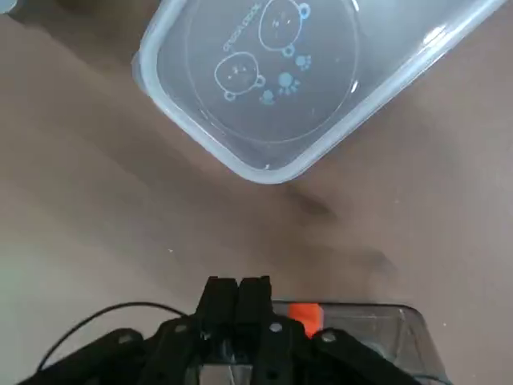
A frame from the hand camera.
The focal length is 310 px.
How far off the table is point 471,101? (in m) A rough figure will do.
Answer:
0.00 metres
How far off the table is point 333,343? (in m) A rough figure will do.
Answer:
0.12 metres
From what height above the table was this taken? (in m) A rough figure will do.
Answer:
0.17 metres
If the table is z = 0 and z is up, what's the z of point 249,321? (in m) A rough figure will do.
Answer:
0.11 metres
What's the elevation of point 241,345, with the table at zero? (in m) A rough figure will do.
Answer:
0.11 metres
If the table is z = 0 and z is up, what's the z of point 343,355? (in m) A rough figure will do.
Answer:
0.12 metres
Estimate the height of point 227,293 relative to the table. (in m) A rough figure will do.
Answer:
0.09 metres
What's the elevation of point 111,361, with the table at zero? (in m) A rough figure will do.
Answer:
0.13 metres
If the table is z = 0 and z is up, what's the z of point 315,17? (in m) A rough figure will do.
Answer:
0.00 metres
